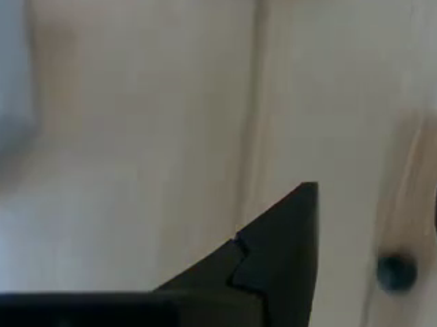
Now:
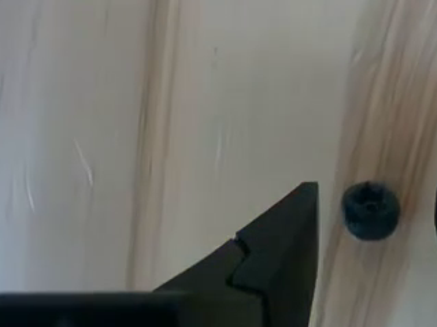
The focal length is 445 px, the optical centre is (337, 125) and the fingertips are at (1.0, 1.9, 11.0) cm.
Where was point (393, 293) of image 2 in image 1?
out of view
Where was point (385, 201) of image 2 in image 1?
[406, 266]
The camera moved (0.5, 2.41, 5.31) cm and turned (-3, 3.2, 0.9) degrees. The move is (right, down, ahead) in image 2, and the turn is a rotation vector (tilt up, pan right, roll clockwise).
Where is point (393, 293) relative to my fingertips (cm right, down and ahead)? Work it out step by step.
Match in image 1: out of view, so can't triangulate
Depth by eye ≈ 12.3 cm
Right of the camera = (x − centre x) × depth / focal length = (393 − 337) × 12.3 / 445 = 1.5 cm
Down from the camera = (y − centre y) × depth / focal length = (293 − 125) × 12.3 / 445 = 4.6 cm
From the fingertips = (right, down, depth) − fingertips = (1.5, 4.6, 12.3) − (1.0, 1.9, 11.0) = (0.5, 2.7, 1.3) cm
Would closing now pinch that exact spot? no
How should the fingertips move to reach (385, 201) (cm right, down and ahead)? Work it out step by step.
Match in image 1: (406, 266)
Lens distortion: small
Without the rotation = (406, 266) rotated by (3, -3.2, -0.9) degrees = (382, 239)
Parallax in y = 239 − 201 = 38 px
Pixels from centre = 239 − 125 = 114 px
Depth = (focal length × move down − pixels from centre × move ahead) / parallax = (445 × 2.41 − 114 × 5.31) / 38 = (1072.45 − 605.34) / 38 = 467.11 / 38 = 12.3 cm
Right of the camera = (x − centre x) × depth / focal length = (385 − 337) × 12.3 / 445 = 1.3 cm
Down from the camera = (y − centre y) × depth / focal length = (201 − 125) × 12.3 / 445 = 2.1 cm
From the fingertips = (right, down, depth) − fingertips = (1.3, 2.1, 12.3) − (1.0, 1.9, 11.0) = (0.3, 0.2, 1.3) cm
Would closing now pinch that exact spot? maybe
